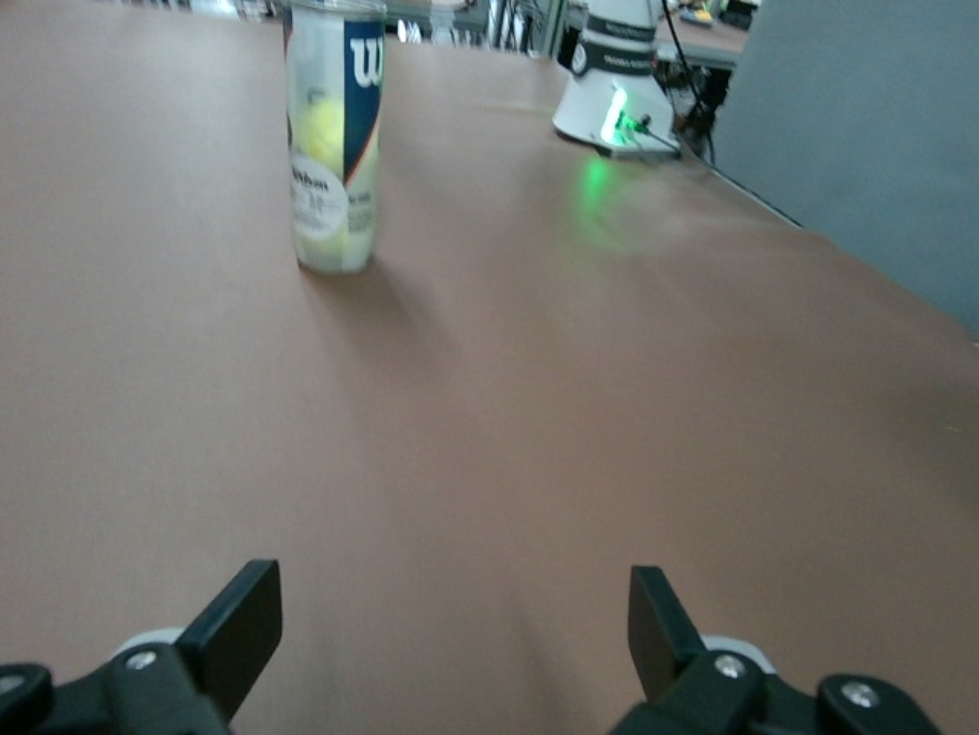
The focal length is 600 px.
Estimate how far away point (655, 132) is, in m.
0.967
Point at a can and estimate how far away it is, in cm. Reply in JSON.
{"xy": [334, 37], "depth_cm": 41.4}
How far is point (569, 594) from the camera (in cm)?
31.7
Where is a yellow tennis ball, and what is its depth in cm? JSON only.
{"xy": [321, 126], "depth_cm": 44.9}
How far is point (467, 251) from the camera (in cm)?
60.9
